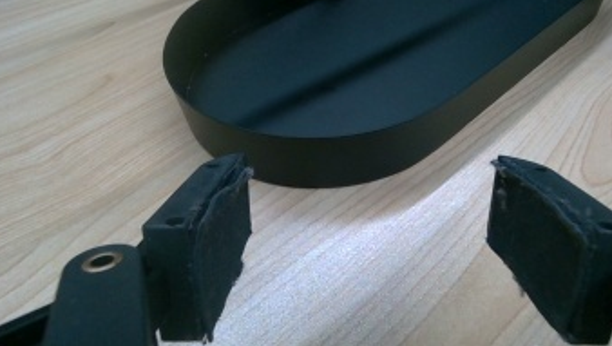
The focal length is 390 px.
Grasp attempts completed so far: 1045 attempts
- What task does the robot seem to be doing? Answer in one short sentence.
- The gripper is open near a black tray on a table, but the photo doesn't show clearly what task is under way.
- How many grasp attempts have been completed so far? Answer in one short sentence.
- So far, 1045 grasp attempts have been completed.
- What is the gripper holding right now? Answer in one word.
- Nothing
- Give me the depth of the surface at (600, 218). Give it in millimetres. Tell me briefly.
- Maybe 66 mm.
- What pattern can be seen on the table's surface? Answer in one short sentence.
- The table has a light wood grain pattern.
